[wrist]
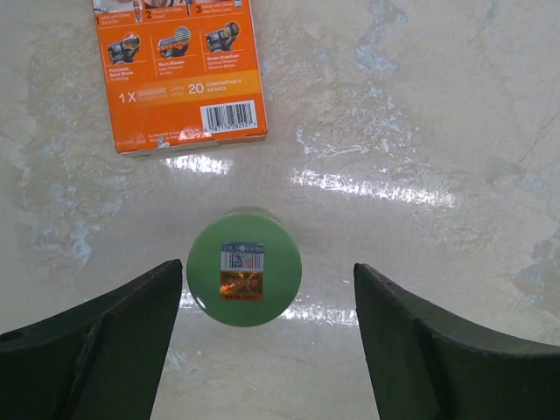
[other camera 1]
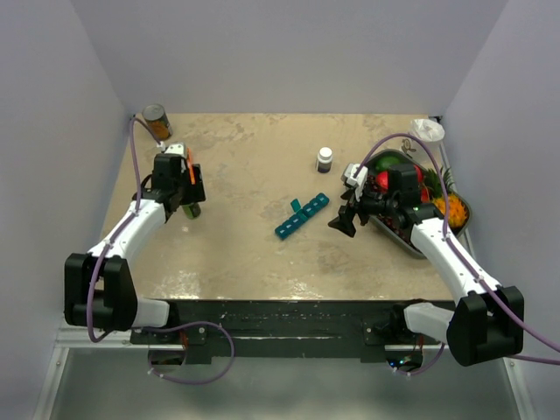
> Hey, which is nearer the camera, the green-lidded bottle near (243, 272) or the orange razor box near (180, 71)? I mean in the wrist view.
green-lidded bottle
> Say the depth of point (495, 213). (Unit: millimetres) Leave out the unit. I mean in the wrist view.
263
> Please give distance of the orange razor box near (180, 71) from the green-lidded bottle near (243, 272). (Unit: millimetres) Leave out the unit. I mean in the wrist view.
147
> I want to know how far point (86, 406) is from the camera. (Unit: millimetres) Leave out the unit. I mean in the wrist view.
76
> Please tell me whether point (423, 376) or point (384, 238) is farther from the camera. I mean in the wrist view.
point (384, 238)
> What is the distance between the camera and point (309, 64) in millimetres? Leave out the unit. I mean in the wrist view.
248
